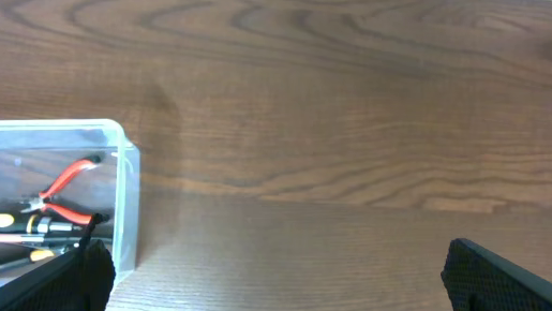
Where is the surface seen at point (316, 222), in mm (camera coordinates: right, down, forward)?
(54, 88, 466)

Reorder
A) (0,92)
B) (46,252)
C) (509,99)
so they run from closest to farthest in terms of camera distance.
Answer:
1. (46,252)
2. (0,92)
3. (509,99)

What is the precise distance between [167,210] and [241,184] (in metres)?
0.102

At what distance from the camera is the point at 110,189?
457 millimetres

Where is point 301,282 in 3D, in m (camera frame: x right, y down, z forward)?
(0.033, 0.162, 0.451)

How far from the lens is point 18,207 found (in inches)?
17.56

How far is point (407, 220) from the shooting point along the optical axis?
474 mm

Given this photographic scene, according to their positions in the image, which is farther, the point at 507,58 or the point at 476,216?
the point at 507,58

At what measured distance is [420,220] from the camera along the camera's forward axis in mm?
475

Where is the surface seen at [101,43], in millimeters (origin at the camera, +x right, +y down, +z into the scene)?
(-253, -162, 493)

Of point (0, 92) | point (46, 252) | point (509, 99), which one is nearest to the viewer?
point (46, 252)

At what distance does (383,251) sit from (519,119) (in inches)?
11.39

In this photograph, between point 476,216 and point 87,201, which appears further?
point 476,216

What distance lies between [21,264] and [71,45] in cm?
29.8

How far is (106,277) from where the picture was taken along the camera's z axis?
0.095m

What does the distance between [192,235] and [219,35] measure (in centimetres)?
28.6

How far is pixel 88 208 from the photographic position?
45.1 centimetres

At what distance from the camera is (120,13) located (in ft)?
1.654

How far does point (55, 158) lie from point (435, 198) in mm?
518

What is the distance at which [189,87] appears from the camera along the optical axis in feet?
1.608

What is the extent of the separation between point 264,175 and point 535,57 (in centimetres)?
46.3

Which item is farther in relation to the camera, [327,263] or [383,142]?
[383,142]

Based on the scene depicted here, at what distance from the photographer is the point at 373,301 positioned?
452mm
